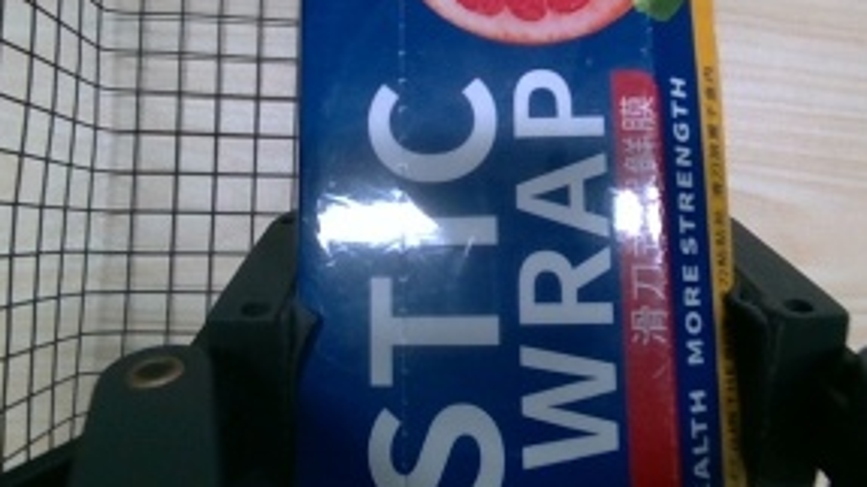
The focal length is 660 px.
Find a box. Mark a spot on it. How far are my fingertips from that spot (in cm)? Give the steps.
Where the fingertips would meet: at (491, 252), depth ≈ 11.4 cm
Box: at (518, 400), depth ≈ 7.4 cm
Forward = object depth - fingertip depth = 7.4 - 11.4 = -4.0 cm
Right of the fingertips ≈ 0.0 cm
Down from the fingertips ≈ 1.4 cm
Distance = sqrt(forward^2 + right^2 + down^2) = sqrt((-4.0)^2 + 0.0^2 + 1.4^2) = 4.2 cm
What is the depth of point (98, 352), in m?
0.209
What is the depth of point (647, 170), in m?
0.078
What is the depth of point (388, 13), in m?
0.080
